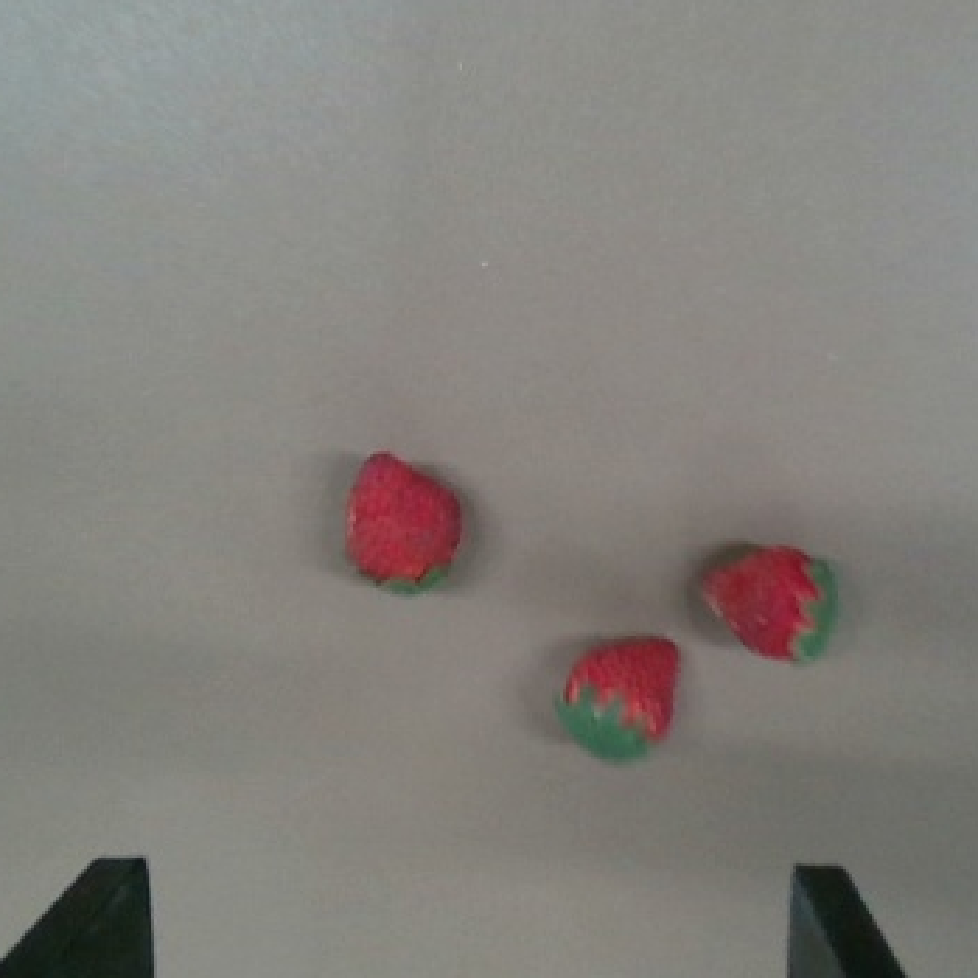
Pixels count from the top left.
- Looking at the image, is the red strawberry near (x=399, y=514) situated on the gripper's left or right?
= left
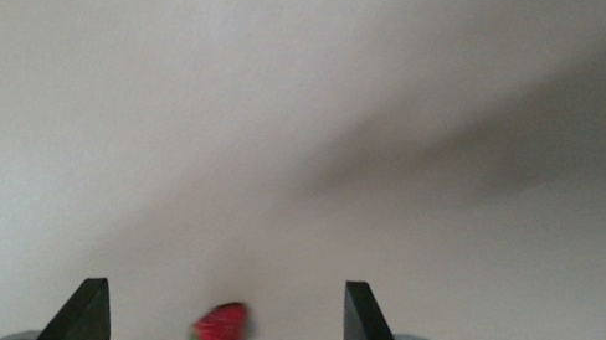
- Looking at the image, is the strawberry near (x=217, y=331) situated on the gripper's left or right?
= left
